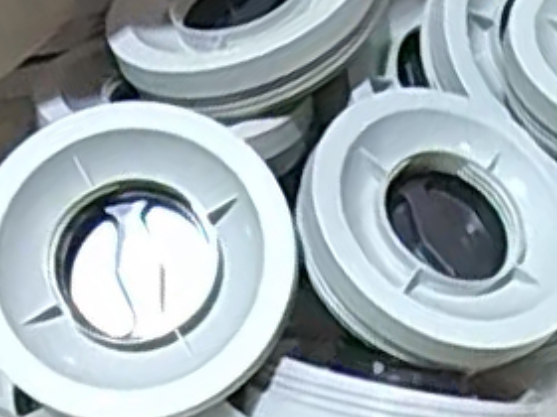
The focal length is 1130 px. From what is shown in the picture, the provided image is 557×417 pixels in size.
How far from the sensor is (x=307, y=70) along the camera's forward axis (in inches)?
20.49

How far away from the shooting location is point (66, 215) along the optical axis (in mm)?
480

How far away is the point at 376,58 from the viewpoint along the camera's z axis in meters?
0.592

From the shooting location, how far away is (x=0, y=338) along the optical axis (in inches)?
18.53

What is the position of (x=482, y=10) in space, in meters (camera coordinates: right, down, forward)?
(0.105, -0.102, 0.577)

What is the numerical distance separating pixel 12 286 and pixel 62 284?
21 millimetres

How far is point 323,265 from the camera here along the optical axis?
1.575 ft

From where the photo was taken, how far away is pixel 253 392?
0.484 metres

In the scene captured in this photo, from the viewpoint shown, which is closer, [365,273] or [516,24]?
[365,273]

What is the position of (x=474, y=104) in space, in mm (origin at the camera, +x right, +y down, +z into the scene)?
(93, -50, 534)

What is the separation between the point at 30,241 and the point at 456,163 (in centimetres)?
19.6

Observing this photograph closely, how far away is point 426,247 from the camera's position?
1.736 ft

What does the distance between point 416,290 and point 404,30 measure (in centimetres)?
16.9

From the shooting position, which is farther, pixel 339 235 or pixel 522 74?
pixel 522 74

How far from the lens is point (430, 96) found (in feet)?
1.740

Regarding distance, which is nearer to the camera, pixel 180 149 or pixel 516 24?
pixel 180 149

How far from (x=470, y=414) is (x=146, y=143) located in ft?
0.584

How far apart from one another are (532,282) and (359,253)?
0.082 meters

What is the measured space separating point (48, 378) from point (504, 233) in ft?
0.694

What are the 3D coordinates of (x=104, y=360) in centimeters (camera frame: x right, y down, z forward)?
(-7.2, 6.3, 47.6)

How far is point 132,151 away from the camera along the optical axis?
48.5 centimetres
